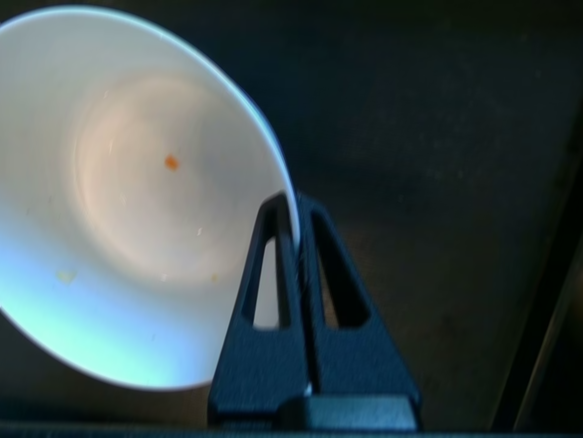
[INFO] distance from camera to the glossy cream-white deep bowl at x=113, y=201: 16.5 centimetres
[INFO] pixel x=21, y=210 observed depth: 14.4 centimetres
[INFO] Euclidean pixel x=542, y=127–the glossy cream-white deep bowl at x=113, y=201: 18.0 centimetres
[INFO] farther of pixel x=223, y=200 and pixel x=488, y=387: pixel x=488, y=387
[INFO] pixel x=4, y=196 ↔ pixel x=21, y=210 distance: 0.8 centimetres
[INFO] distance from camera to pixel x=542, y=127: 16.3 centimetres
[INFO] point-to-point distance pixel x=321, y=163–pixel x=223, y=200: 4.6 centimetres
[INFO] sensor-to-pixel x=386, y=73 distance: 16.0 centimetres
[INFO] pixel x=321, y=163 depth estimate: 17.1 centimetres
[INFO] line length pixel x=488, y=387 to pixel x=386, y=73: 15.4 centimetres
